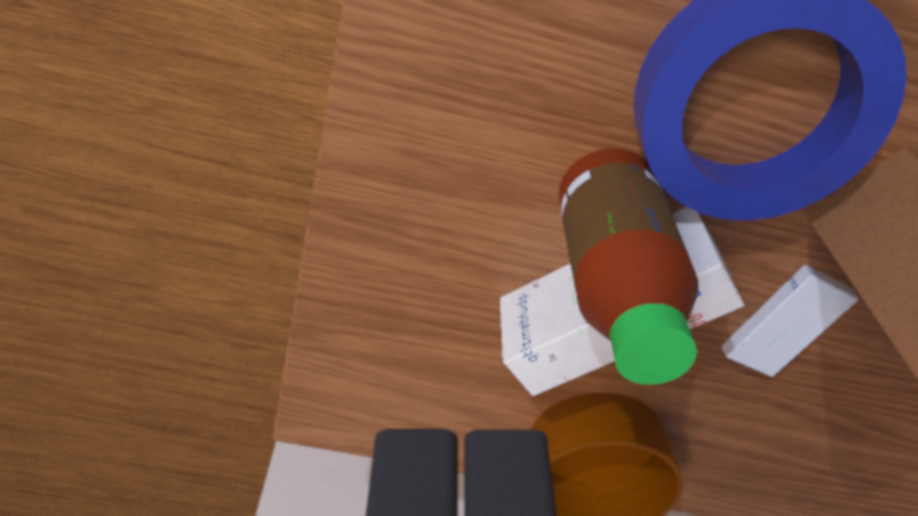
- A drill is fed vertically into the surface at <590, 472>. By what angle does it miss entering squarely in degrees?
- 0 deg
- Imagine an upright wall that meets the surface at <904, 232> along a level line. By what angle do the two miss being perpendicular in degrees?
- 90 deg
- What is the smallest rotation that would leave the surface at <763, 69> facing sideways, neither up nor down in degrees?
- 90 deg
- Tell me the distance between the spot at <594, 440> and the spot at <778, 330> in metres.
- 0.121 m
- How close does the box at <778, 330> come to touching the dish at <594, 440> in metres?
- 0.061 m
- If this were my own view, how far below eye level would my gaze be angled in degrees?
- 53 deg
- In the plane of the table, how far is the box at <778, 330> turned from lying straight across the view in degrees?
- 63 deg
